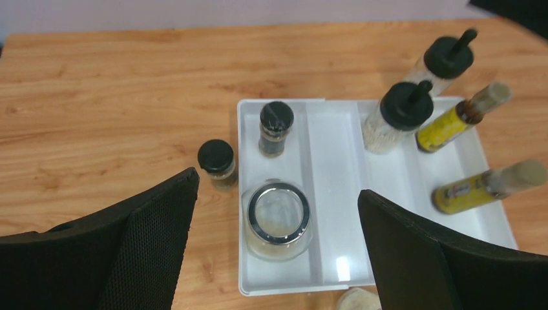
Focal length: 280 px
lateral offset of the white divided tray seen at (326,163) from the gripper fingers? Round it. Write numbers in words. Seven centimetres right.
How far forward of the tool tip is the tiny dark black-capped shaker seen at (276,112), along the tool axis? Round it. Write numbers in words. Eighteen centimetres.
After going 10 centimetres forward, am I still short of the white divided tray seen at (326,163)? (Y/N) Y.
